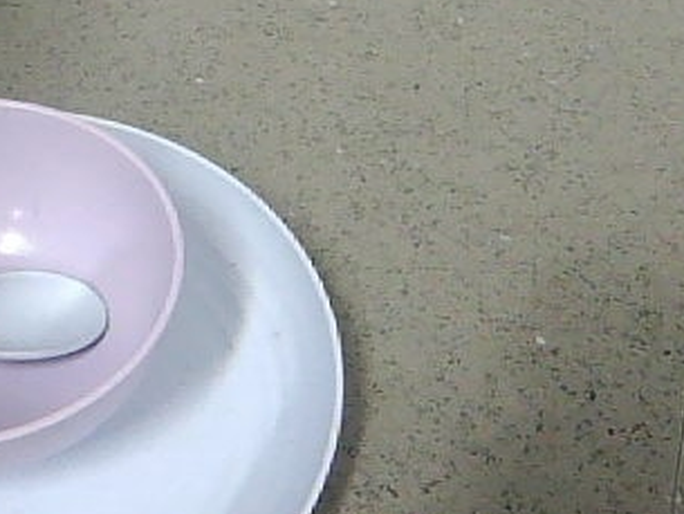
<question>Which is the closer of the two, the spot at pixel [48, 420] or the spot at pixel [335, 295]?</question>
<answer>The spot at pixel [48, 420].</answer>
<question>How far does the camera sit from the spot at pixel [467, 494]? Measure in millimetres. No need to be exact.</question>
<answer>About 362 millimetres.</answer>
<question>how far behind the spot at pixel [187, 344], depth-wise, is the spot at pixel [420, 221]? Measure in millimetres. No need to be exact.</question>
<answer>About 63 millimetres.</answer>
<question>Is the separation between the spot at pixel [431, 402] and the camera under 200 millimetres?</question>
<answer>Nope.</answer>
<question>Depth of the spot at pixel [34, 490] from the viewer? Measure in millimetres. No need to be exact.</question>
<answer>About 335 millimetres.</answer>
